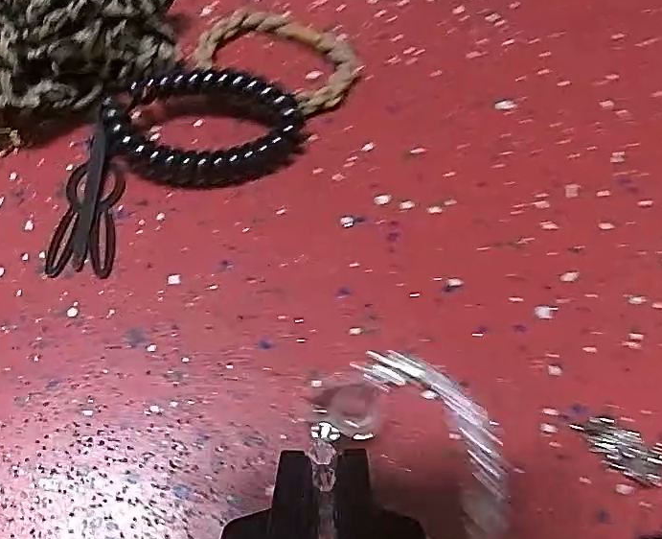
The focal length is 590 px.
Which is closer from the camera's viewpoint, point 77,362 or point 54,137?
point 77,362

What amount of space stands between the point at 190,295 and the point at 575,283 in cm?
11.9

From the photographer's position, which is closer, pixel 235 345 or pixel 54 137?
pixel 235 345

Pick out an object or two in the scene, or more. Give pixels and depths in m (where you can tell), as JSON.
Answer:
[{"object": "silver chain", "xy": [473, 428]}, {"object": "red table", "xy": [512, 138], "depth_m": 0.206}]

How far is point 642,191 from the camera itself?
0.20 m

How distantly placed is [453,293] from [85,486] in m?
0.12

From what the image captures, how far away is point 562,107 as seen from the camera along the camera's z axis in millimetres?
218

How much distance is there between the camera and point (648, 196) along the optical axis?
20.2 cm

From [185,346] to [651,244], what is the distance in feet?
0.53

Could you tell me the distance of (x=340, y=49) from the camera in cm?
20.6

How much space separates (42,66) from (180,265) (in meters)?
0.08

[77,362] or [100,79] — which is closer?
[77,362]

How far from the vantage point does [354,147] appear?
7.65 inches

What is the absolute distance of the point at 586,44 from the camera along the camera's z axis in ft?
0.79

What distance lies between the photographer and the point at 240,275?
168mm

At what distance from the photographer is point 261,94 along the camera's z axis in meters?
0.18

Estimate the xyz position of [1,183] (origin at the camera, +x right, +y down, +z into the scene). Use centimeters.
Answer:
(-11.0, -3.0, 17.5)

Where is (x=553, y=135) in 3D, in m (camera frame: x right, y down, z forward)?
(0.084, -0.052, 0.209)
